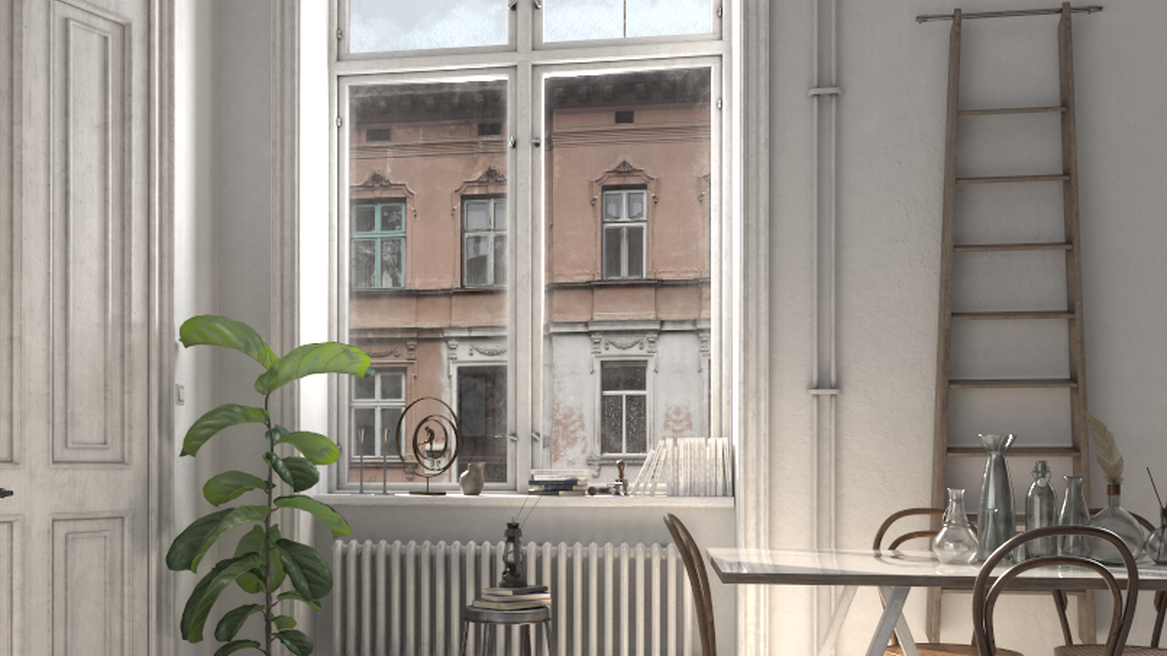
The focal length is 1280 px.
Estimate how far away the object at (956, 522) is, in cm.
375.6
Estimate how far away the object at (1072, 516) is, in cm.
388.8
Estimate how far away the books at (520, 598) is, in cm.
499.2
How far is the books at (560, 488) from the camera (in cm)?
550.9
